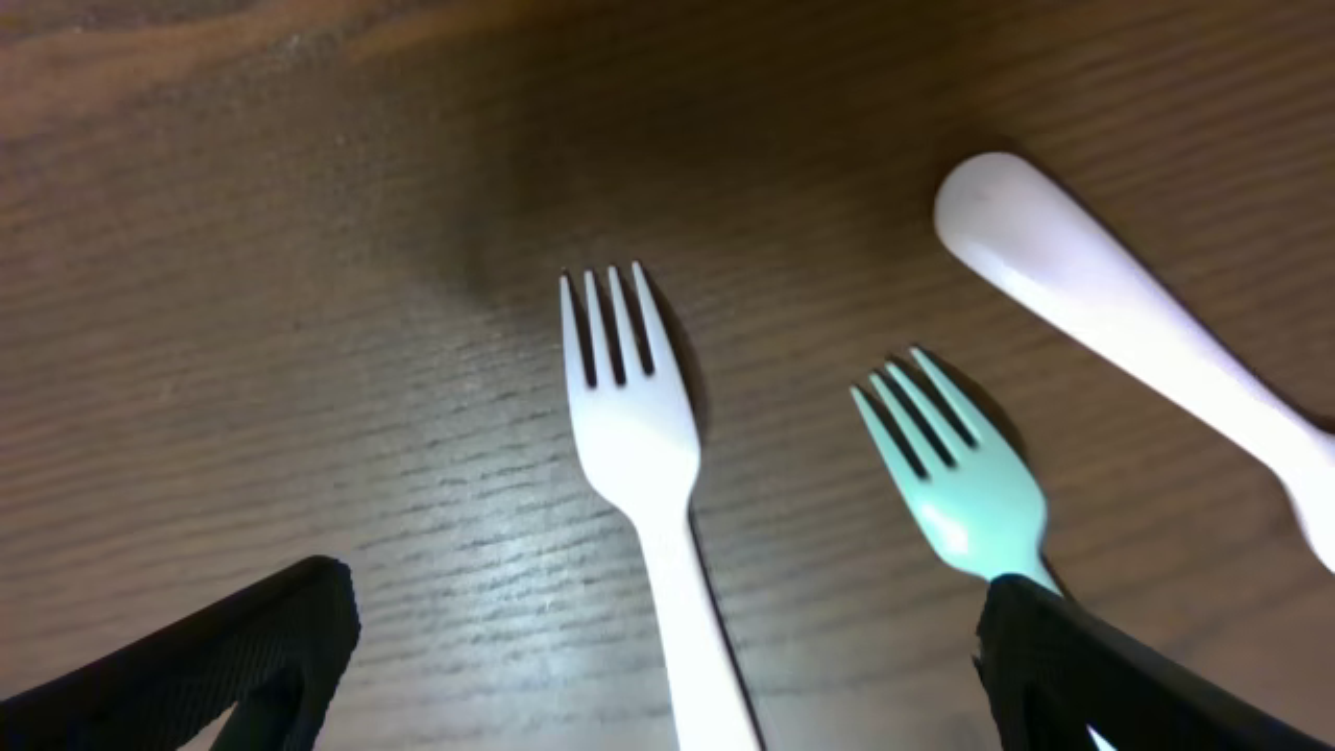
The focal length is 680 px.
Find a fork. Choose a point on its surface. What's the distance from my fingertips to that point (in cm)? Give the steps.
Where the fingertips would meet: pixel (660, 621), depth ≈ 9.5 cm
Fork: pixel (971, 491), depth ≈ 14.2 cm
Ahead = object depth − fingertip depth = 14.2 − 9.5 = 4.7 cm
Right of the fingertips ≈ 6.6 cm
Down from the fingertips ≈ -1.0 cm
Total distance = √(ahead² + right² + down²) = √(4.7² + 6.6² + (-1.0)²) = 8.2 cm
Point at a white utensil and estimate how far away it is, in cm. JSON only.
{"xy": [1016, 230], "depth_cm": 13.9}
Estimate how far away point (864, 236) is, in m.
0.14
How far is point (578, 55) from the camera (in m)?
0.13
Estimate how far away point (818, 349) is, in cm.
14.7
